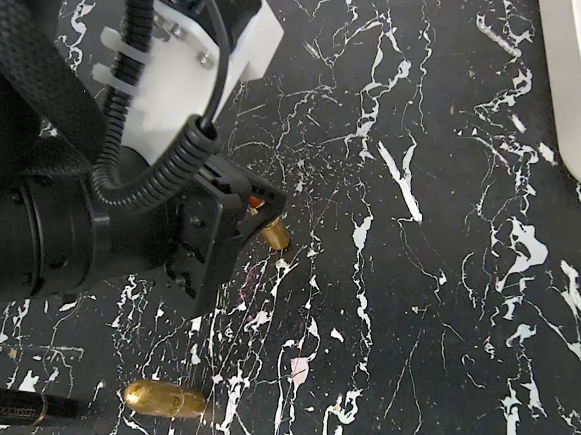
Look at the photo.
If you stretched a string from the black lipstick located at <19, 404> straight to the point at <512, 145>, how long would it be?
39.1 centimeters.
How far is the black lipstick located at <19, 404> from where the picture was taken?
27.7 centimeters.
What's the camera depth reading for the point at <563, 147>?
28.3 centimeters.
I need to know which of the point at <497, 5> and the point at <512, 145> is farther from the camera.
The point at <497, 5>.
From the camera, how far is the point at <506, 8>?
38.4 centimeters.
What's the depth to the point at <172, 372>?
31.2 centimeters.
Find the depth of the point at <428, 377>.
25.9 centimeters.
